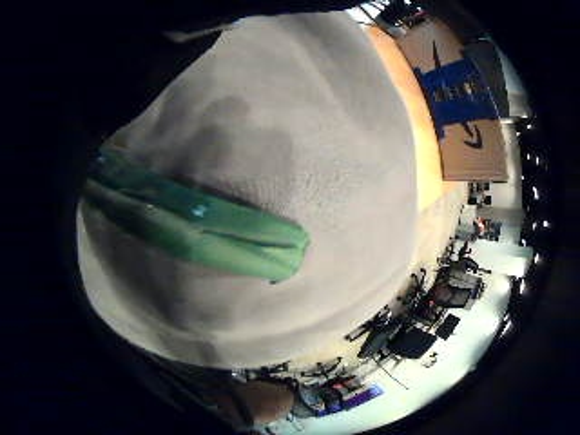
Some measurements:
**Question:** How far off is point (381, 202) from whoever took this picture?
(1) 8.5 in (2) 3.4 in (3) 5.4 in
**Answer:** 2

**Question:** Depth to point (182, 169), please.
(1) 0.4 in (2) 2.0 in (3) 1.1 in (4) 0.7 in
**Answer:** 2

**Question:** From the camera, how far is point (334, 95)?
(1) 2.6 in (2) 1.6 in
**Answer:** 1

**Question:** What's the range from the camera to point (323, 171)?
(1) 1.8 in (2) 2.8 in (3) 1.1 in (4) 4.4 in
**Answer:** 2

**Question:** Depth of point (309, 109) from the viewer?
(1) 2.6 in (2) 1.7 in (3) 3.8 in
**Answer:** 1

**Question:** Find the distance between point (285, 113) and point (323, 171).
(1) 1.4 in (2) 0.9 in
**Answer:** 1

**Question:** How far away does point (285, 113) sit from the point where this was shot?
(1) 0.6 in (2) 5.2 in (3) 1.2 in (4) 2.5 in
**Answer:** 4

